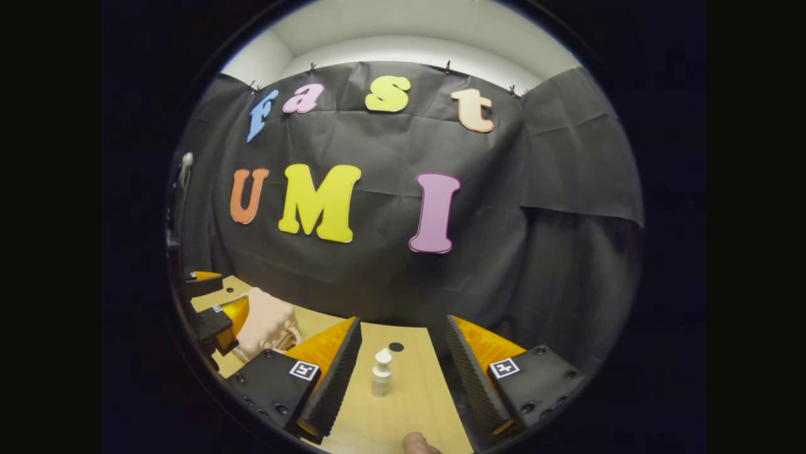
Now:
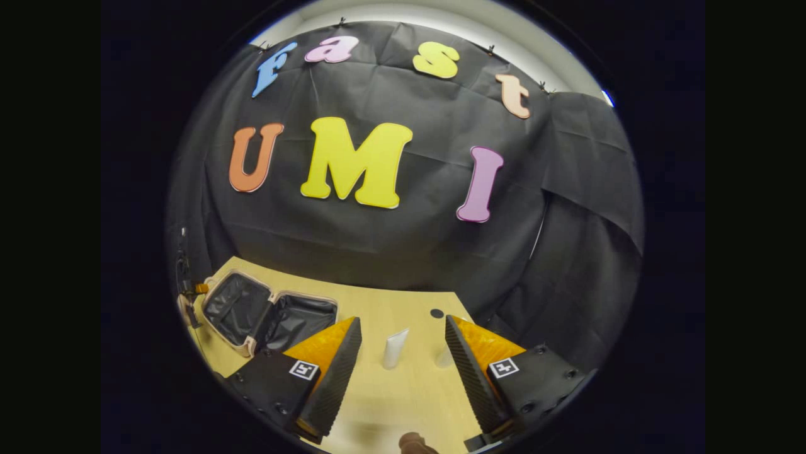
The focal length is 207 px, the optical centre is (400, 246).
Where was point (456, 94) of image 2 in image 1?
[408, 125]
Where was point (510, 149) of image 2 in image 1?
[469, 169]
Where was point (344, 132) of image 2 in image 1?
[307, 176]
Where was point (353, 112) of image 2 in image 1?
[315, 159]
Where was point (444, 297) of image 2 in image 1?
[416, 333]
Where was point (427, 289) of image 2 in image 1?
[397, 324]
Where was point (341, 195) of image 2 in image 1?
[307, 230]
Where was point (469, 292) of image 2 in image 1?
[445, 326]
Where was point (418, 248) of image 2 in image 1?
[379, 280]
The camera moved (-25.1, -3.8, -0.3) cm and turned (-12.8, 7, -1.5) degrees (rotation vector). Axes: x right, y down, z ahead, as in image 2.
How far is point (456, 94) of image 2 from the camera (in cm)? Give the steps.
Match in image 1: (408, 125)
Lens distortion: too large to triangulate
Depth by eye: about 57.3 cm
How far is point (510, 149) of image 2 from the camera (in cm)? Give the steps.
Match in image 1: (469, 169)
Lens distortion: too large to triangulate
Depth by eye: about 67.8 cm
